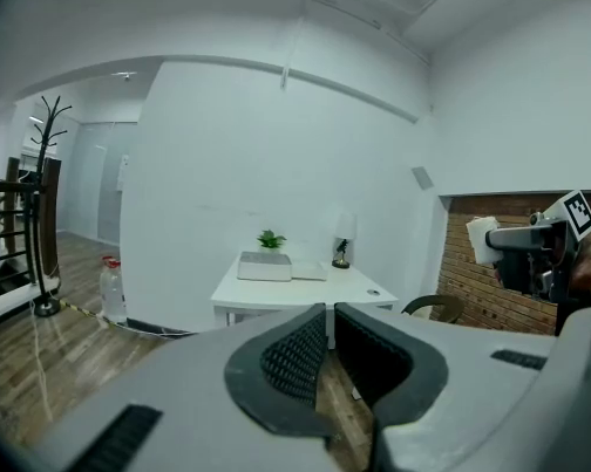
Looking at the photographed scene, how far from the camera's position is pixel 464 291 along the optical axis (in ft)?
3.429

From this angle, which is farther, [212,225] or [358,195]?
[358,195]

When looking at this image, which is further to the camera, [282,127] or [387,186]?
[387,186]

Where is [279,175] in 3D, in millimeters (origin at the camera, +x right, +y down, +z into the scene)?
(-117, -421, 1193)

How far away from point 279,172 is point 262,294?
82.0 cm

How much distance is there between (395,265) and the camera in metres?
1.441

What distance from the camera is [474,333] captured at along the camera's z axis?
4.6 cm

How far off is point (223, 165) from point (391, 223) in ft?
4.551

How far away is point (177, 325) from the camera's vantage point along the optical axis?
125.3 cm

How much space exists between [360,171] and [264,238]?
88.6cm

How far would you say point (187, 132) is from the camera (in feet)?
3.482

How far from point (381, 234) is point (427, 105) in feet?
4.772

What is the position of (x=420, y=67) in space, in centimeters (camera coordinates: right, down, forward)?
(129.2, -184.8, 111.7)

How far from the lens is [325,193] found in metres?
1.257

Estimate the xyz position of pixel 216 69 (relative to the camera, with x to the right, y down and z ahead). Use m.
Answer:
(-0.667, -1.235, 0.993)

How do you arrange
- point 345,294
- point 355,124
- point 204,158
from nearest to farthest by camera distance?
point 345,294 → point 204,158 → point 355,124

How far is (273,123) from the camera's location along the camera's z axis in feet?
3.700

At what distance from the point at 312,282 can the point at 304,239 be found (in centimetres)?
43.0

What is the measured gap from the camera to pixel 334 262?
48.55 inches

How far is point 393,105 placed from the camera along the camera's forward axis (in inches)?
45.61

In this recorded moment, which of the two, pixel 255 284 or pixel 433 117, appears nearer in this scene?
pixel 255 284

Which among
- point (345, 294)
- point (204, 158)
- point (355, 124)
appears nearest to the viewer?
point (345, 294)

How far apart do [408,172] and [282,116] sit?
1193 mm
